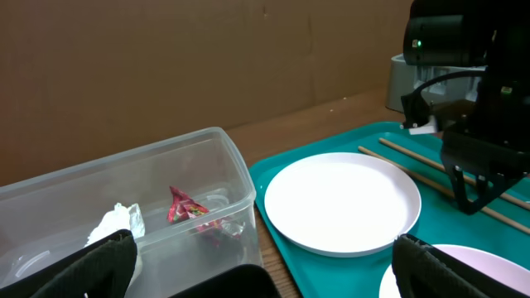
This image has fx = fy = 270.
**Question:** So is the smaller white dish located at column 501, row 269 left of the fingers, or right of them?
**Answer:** right

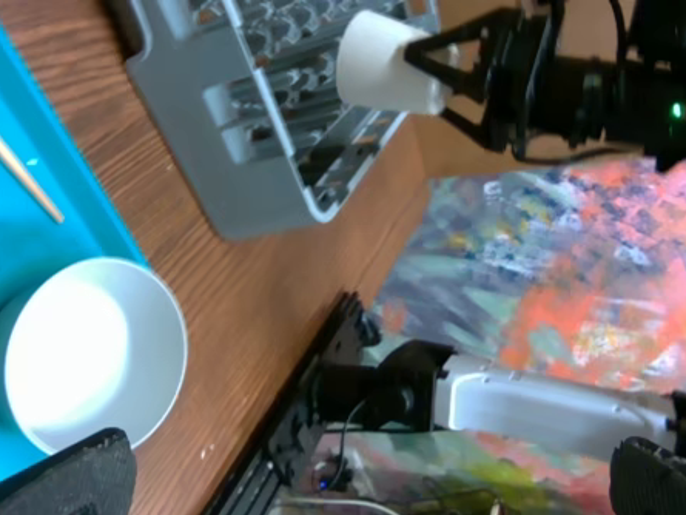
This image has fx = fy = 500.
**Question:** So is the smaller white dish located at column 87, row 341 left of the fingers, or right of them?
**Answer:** left

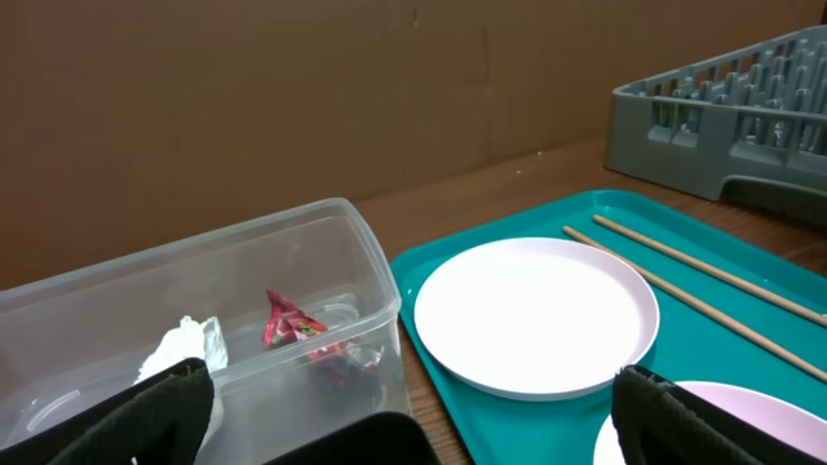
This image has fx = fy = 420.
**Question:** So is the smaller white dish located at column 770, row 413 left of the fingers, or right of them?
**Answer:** right

